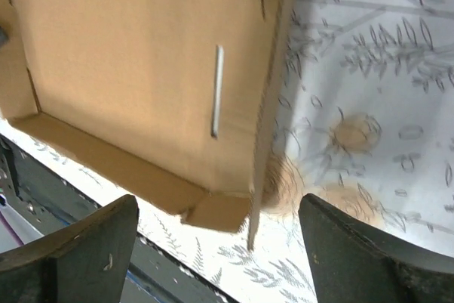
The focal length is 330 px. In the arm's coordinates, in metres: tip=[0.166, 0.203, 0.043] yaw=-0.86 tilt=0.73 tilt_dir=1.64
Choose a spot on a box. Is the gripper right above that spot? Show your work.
Box: pixel (136, 69)
Going straight down, the gripper lands at: (251, 173)
Offset right in the picture ~ -0.089 m
Offset up in the picture ~ 0.044 m
Picture right, in the arm's axes = (cos(yaw), sin(yaw)) = (cos(-0.86), sin(-0.86)) = (0.652, -0.758)
Picture up, in the arm's axes = (-sin(yaw), cos(yaw)) = (0.758, 0.652)
Move = offset right * picture right + offset up * picture up = -0.089 * (0.652, -0.758) + 0.044 * (0.758, 0.652) = (-0.025, 0.096) m
New position = tip + move = (0.166, 0.203) + (-0.025, 0.096) = (0.141, 0.299) m
Distance to move = sqrt((-0.025)**2 + 0.096**2) = 0.099 m
Lined up (within 0.02 m)? 0.099 >= 0.02, so no
